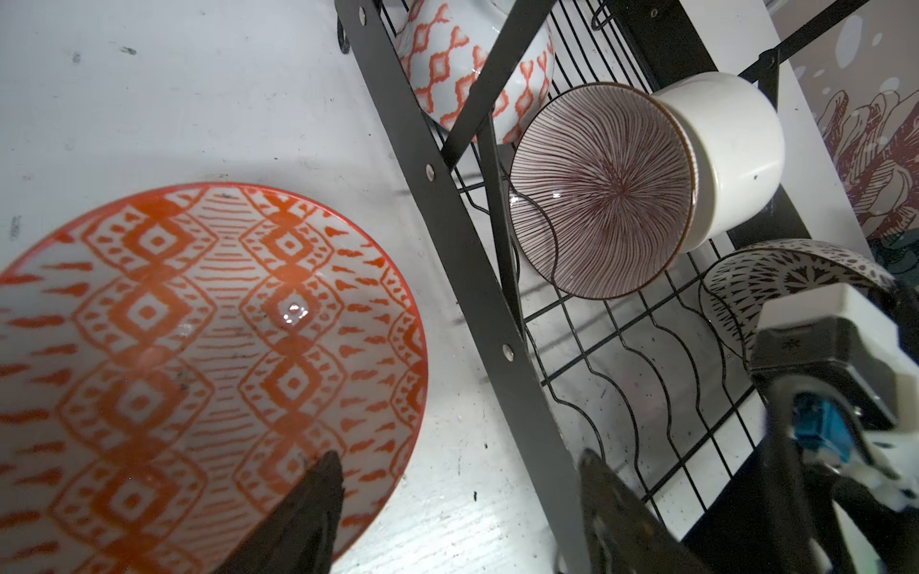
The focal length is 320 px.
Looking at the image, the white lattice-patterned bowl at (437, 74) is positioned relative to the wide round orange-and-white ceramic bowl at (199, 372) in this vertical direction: up.
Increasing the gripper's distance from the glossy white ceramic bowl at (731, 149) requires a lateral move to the left.
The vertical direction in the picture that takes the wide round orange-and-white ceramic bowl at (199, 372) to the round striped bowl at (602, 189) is up.
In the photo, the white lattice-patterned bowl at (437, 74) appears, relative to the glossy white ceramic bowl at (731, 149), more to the left.
